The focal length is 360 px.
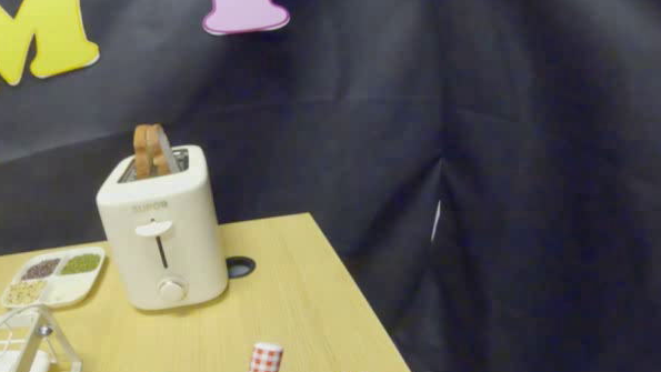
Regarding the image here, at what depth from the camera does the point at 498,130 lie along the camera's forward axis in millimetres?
625

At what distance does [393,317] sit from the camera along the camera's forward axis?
91.9cm

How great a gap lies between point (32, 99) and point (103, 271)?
43.4 centimetres

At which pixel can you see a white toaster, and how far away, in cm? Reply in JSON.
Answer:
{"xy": [161, 227], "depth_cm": 31.4}

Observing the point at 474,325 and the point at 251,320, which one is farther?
the point at 474,325

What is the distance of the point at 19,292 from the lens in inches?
13.08

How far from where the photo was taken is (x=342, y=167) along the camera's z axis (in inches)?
30.28

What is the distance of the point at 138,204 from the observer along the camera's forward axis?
308 mm

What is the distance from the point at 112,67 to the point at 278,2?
1.156 feet

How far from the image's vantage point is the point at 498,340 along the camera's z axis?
607mm

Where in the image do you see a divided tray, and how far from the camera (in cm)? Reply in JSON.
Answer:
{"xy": [54, 277], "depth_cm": 38.3}

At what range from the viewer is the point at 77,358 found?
0.242 meters

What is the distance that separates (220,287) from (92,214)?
16.01 inches

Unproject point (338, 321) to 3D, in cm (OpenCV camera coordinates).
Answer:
(1.2, 15.3, 33.5)

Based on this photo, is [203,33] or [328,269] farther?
[203,33]

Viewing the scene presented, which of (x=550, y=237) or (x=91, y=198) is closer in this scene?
(x=550, y=237)

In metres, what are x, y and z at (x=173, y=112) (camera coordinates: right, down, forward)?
(-0.281, -0.168, 0.614)

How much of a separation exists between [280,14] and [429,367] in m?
1.032

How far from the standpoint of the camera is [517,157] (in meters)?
0.585
